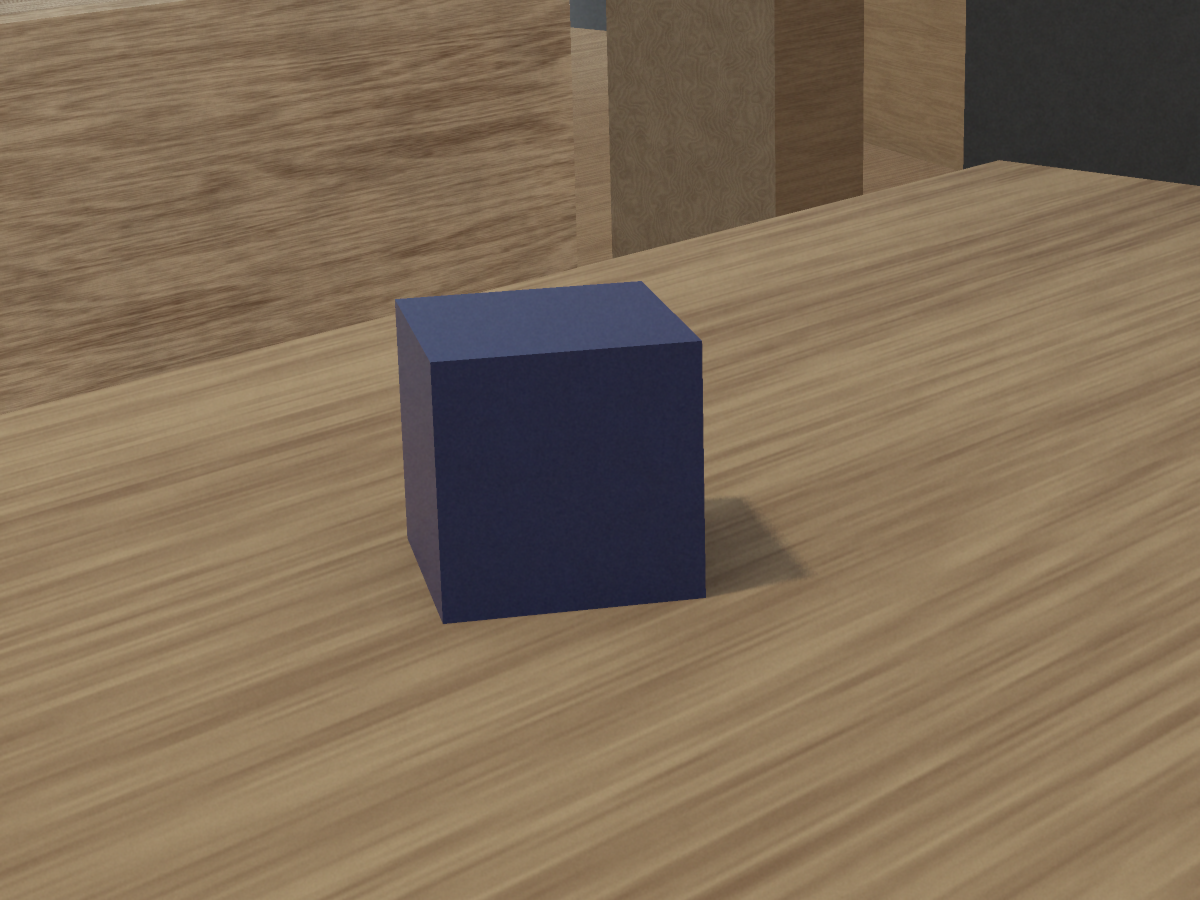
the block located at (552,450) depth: 34 centimetres.
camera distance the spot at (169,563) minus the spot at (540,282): -17 centimetres.
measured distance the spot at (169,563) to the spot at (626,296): 8 centimetres.
